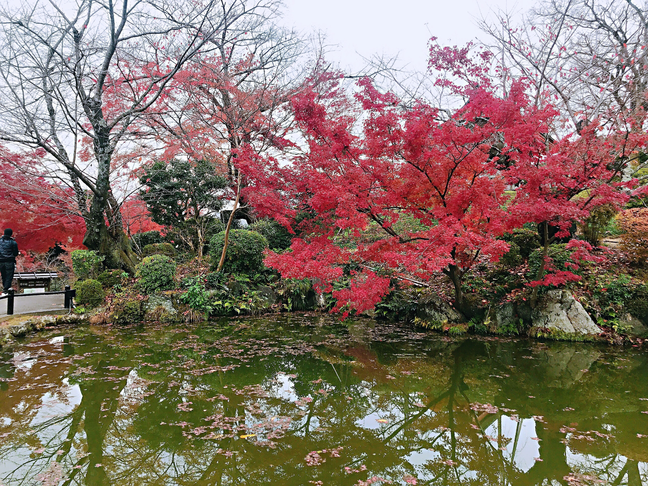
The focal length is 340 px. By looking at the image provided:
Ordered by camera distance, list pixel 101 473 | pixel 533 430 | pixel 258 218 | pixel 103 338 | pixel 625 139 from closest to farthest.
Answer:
pixel 101 473 → pixel 533 430 → pixel 625 139 → pixel 103 338 → pixel 258 218

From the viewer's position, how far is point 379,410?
3.96 metres

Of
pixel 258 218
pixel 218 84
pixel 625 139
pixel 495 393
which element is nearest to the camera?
pixel 495 393

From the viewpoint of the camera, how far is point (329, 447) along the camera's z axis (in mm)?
3139

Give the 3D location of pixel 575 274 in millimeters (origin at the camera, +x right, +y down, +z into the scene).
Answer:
(5030, 624, 6902)

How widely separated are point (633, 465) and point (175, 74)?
12089 millimetres

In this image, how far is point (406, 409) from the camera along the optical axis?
402cm

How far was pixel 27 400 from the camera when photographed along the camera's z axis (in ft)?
13.0

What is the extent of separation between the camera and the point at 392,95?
6234 millimetres

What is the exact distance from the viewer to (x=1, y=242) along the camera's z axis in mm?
6938

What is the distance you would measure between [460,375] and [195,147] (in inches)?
397

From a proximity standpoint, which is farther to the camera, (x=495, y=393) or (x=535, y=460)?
(x=495, y=393)

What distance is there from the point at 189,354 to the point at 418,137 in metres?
5.43

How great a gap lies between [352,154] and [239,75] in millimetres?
6888

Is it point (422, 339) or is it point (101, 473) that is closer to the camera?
point (101, 473)

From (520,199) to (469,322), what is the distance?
9.72 ft

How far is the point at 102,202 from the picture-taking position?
9.48 metres

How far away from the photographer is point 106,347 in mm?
6285

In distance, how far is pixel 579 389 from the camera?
15.1 feet

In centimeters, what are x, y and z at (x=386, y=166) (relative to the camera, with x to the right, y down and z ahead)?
(116, -142, 637)

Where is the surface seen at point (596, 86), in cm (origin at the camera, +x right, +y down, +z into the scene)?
(680, -391, 860)

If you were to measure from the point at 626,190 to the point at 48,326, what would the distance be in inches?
585
